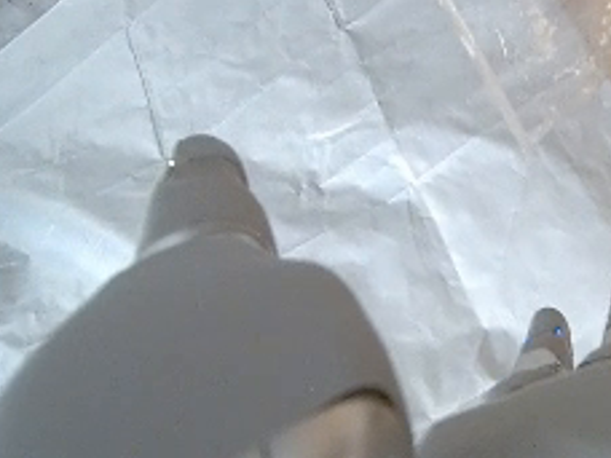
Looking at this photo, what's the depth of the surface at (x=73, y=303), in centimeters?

94.7 centimeters

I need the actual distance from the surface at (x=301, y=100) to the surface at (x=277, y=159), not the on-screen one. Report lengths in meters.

0.081 meters

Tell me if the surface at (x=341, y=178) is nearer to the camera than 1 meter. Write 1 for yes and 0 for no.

1

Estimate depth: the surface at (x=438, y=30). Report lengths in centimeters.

75.4 centimeters

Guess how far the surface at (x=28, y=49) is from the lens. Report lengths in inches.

46.5 inches

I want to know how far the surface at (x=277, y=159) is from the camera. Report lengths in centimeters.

82.8 centimeters

